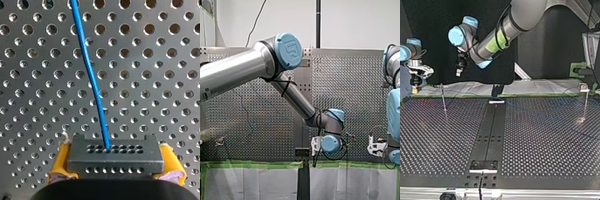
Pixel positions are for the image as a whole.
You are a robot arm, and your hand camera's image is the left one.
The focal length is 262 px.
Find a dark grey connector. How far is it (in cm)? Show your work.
Pixel: (115, 153)
Edge pixels: (67, 156), (161, 156)
Size in pixels = 161 − 67 = 94 px
Real size ≈ 4.1 cm
Depth = focal length × real size / size in pixels = 262 × 4.1 / 94 = 11.4 cm
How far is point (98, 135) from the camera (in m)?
0.28
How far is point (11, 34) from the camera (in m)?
0.22
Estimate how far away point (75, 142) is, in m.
0.12
